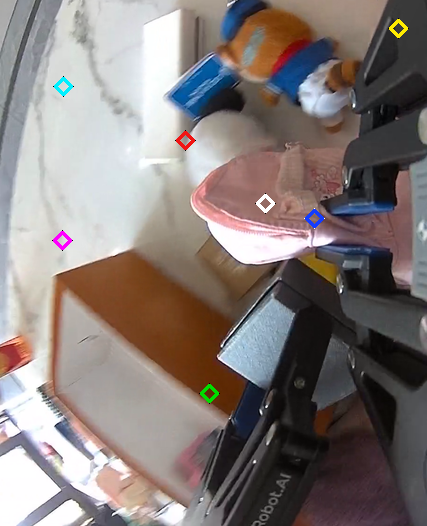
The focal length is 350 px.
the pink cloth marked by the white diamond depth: 139 millimeters.
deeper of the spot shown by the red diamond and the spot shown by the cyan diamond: The spot shown by the cyan diamond.
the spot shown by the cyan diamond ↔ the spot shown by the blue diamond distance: 456 millimeters.
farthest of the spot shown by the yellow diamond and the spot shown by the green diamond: The spot shown by the green diamond.
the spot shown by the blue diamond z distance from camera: 117 millimeters.
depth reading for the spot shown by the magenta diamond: 501 millimeters.
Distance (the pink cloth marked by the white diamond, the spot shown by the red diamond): 199 millimeters.
